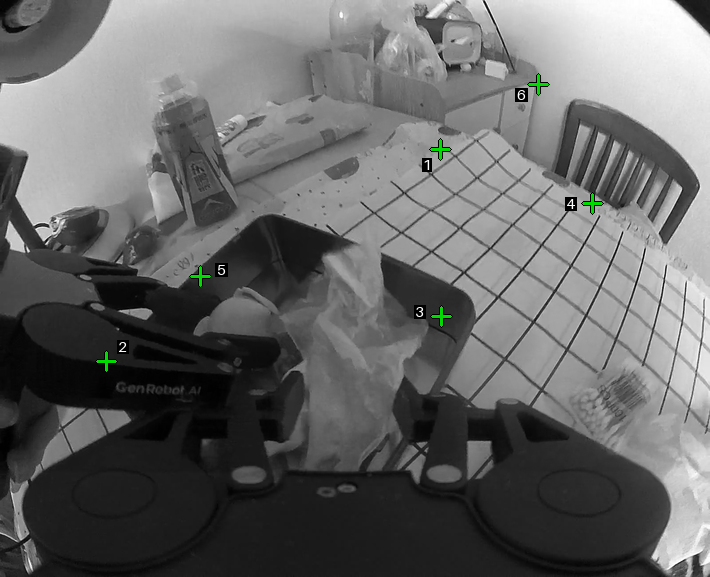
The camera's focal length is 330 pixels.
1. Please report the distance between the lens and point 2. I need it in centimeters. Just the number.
8.2
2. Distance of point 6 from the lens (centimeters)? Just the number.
74.0
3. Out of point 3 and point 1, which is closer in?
point 3
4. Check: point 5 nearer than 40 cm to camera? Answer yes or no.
yes
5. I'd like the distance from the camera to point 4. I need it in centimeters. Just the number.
34.4
